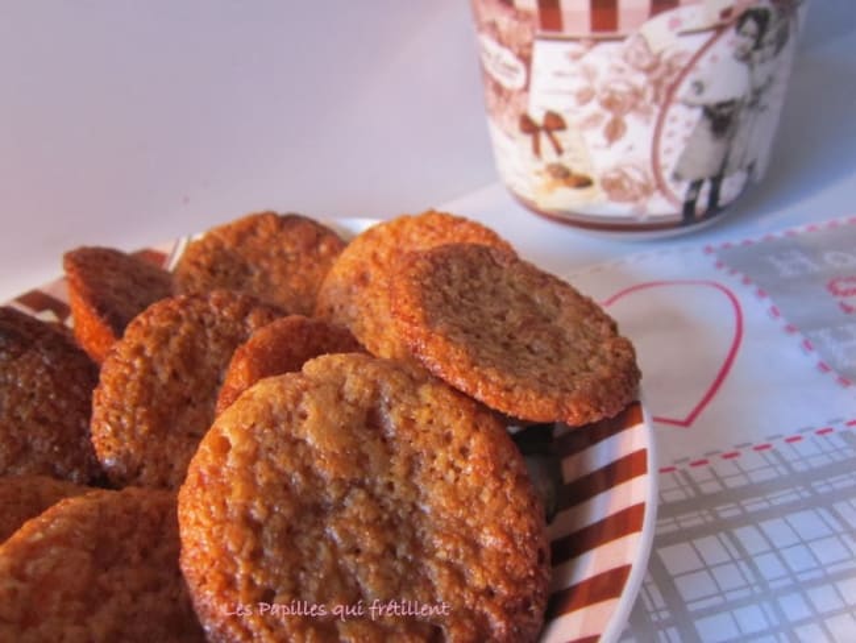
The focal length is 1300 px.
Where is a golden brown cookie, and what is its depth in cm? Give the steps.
Pixel: (514, 336)
Opposite edges: (395, 276), (632, 397)
Size in the image = √((632 - 395)² + (397 - 276)²) = 266 px
Real size ≈ 6.3 cm
Depth = focal length × real size / size in the image = 1300 × 6.3 / 266 = 30.8 cm
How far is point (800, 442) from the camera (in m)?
0.34
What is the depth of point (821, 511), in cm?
32.1
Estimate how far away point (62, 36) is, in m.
0.39
